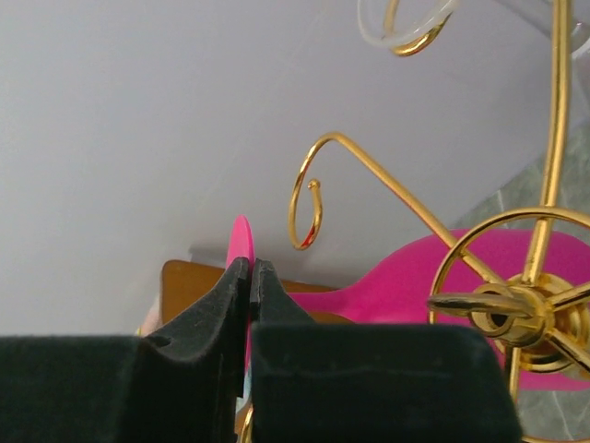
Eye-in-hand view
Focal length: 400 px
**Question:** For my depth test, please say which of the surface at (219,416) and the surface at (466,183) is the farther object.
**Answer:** the surface at (466,183)

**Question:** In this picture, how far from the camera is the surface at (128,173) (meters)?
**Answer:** 0.392 m

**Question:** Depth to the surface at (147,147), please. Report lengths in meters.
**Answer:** 0.371 m

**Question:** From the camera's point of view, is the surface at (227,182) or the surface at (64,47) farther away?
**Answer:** the surface at (227,182)

